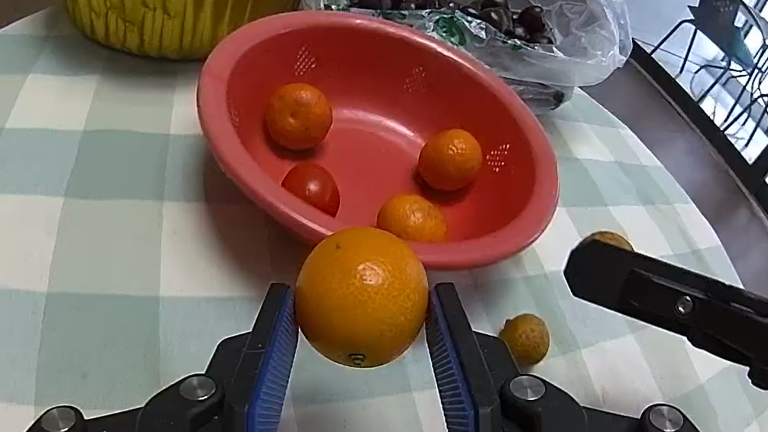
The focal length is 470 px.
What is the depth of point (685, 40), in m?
2.354
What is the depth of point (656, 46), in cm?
249.6
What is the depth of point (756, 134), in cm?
200.9
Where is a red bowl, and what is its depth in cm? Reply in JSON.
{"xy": [398, 86], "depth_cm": 32.1}
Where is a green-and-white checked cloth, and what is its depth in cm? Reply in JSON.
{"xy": [24, 231], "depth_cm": 18.7}
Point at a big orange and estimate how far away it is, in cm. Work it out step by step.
Pixel: (296, 110)
Opposite edges: (281, 145), (314, 87)
Span in pixels = sqrt((314 - 281)**2 + (145 - 87)**2) = 67 px
Physical span ~ 3.8 cm
Distance = focal length * physical span / span in pixels = 470 * 3.8 / 67 = 26.7 cm
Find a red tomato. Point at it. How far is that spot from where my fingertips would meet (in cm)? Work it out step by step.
Where the fingertips would meet: pixel (359, 301), depth ~ 13.1 cm
Red tomato: pixel (305, 180), depth ~ 22.7 cm
Ahead = object depth - fingertip depth = 22.7 - 13.1 = 9.6 cm
Right of the fingertips ~ -2.6 cm
Down from the fingertips ~ -3.4 cm
Straight-line distance = sqrt(ahead**2 + right**2 + down**2) = sqrt(9.6**2 + (-2.6)**2 + (-3.4)**2) = 10.5 cm
